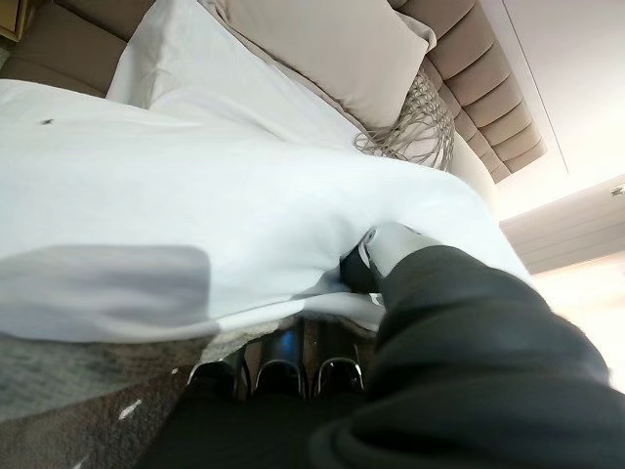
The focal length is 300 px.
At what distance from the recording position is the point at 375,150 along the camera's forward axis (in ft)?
3.039

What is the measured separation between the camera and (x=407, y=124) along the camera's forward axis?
965mm

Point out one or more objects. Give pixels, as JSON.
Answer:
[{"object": "cloth", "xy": [146, 196]}]

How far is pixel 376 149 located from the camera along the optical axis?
0.930 metres
